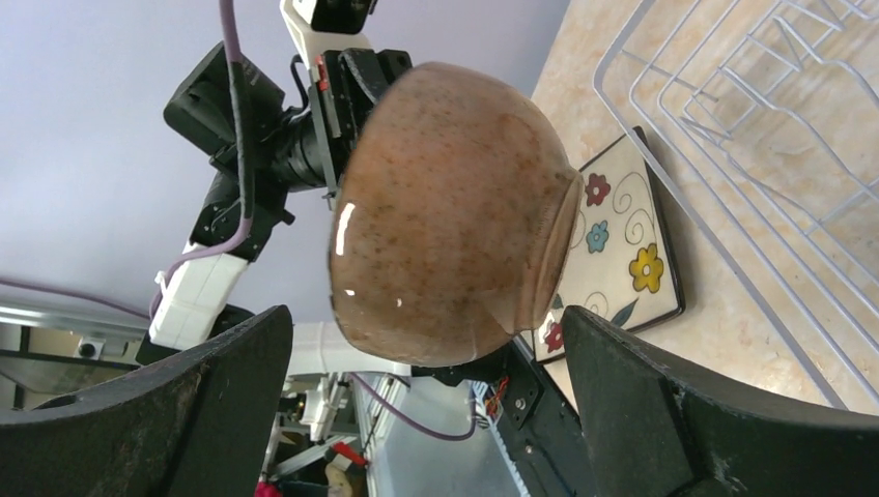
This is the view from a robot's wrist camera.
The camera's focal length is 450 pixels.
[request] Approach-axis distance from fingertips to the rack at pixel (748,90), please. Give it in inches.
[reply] In the pointing direction, the distance still to close between the jaws and the rack at pixel (748,90) is 10.6 inches.
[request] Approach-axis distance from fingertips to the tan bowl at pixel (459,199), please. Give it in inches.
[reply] In the pointing direction, the distance still to close between the jaws and the tan bowl at pixel (459,199) is 0.9 inches.
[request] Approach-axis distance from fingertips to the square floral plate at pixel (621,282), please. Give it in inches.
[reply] In the pointing direction, the distance still to close between the jaws and the square floral plate at pixel (621,282) is 7.4 inches.
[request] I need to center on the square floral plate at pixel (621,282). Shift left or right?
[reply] With the gripper as reference, the square floral plate at pixel (621,282) sits to the right.
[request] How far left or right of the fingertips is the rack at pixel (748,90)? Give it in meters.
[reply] The left/right gap between the gripper fingers and the rack at pixel (748,90) measures 0.270 meters to the right.
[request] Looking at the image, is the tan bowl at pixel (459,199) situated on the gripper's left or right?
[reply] Measured against the claw, the tan bowl at pixel (459,199) lies right.
